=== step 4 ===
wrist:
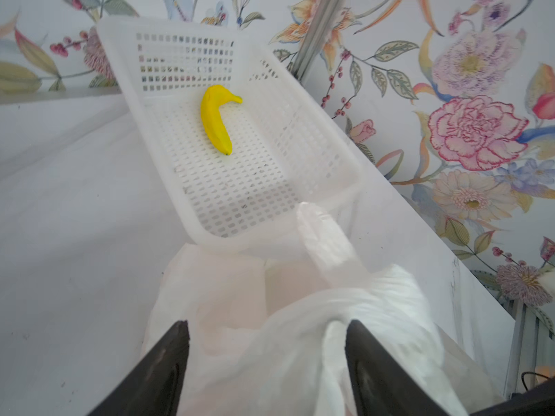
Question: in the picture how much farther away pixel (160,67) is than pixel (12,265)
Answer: 14.9 centimetres

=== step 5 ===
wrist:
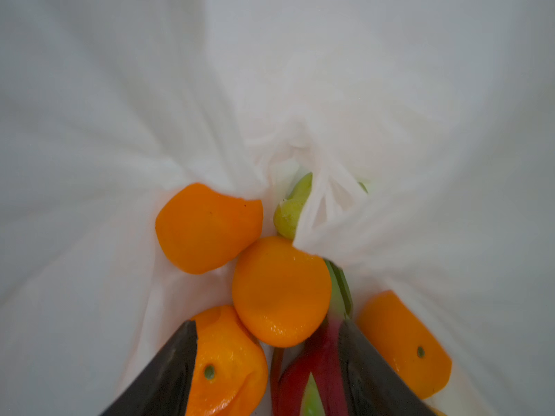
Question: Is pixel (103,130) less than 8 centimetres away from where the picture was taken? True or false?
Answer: False

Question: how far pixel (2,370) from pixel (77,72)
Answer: 22.6 centimetres

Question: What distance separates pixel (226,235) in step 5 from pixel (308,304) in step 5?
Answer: 6.9 centimetres

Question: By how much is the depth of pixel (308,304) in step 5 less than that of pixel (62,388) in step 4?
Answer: 3.8 centimetres

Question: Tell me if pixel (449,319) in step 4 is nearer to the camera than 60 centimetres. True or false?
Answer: True

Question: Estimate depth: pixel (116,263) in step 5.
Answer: 18.3 centimetres

